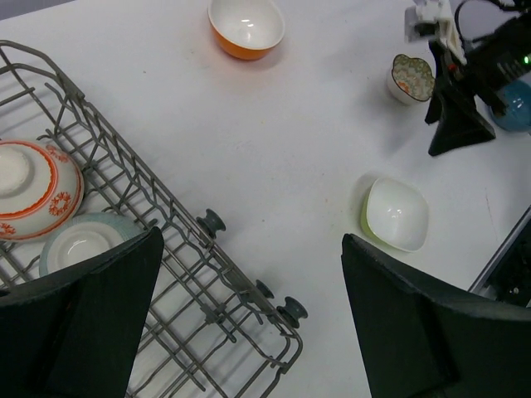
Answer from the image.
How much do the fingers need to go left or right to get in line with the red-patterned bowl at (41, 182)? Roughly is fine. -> Left 215 millimetres
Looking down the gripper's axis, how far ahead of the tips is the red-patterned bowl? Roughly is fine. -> Around 132 millimetres
